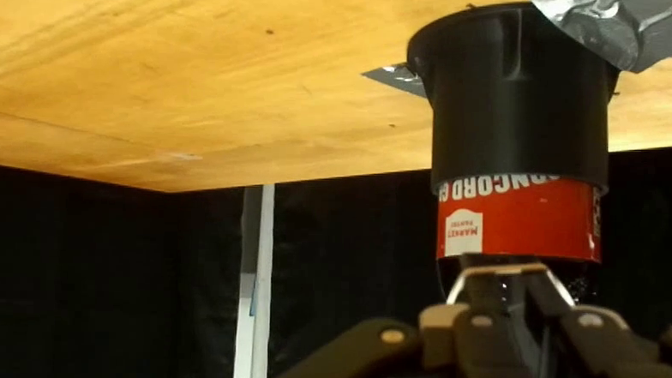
Q: Can you tell me whether the point at 247,261 or the point at 595,362 is closer to the camera?
A: the point at 595,362
Q: Quick one: the cup at 519,116 or the point at 32,311, which is farther out from the camera?
A: the point at 32,311
Q: How far is the point at 358,140 from where the picture was taken? No need to be exact.
A: 0.51 m
Q: What's the straight distance from the cup at 519,116 over to the point at 172,229? No need to be exact.
A: 0.77 m
Q: which is nearer, the point at 592,7 or the point at 172,229
A: the point at 592,7
